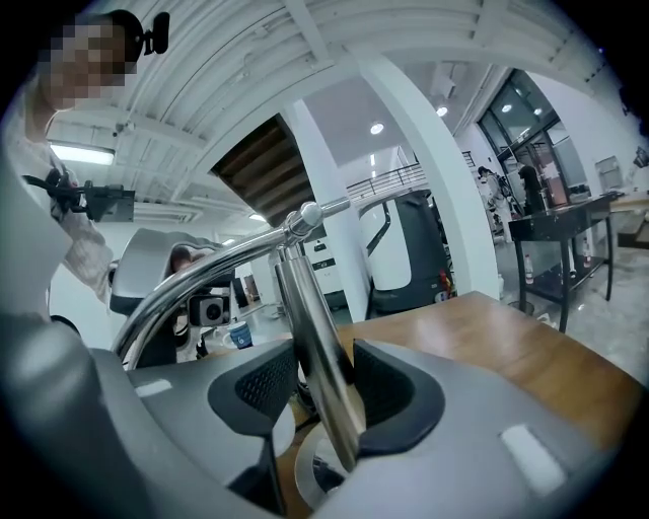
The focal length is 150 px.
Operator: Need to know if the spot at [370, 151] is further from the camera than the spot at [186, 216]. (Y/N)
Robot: Y.
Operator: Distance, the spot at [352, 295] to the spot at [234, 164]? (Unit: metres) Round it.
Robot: ~2.2 metres.
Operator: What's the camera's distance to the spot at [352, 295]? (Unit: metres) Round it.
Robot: ~1.2 metres.
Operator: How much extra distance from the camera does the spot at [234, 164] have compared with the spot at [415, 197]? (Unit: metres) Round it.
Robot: ~0.6 metres.
